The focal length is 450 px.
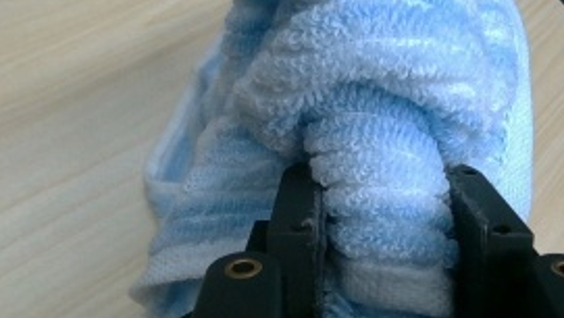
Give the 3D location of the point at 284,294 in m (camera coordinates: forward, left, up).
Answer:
(0.068, 0.000, -0.020)

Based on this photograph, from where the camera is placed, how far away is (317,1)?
93 mm

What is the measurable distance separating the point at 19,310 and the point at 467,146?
0.199 metres

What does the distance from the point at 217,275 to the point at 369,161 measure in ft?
0.115

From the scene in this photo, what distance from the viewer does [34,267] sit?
0.212m

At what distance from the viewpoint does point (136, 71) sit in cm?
25.6

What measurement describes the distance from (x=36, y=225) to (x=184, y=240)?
0.137 metres

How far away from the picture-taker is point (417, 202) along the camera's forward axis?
0.083 metres

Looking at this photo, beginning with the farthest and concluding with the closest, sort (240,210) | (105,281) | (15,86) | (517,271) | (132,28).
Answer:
(132,28) > (15,86) > (105,281) > (240,210) > (517,271)

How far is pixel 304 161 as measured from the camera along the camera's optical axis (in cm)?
10.2

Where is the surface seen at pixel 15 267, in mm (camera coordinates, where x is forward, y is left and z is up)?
(211, 115, -47)

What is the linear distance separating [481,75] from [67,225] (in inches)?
7.77

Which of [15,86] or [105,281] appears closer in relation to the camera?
[105,281]

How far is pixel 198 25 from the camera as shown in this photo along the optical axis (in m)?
0.275

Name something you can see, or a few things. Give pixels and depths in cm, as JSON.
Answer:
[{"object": "towel", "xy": [388, 127], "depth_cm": 8.7}]

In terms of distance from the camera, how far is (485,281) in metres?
0.072

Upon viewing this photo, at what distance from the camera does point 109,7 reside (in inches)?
10.47

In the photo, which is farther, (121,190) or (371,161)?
(121,190)
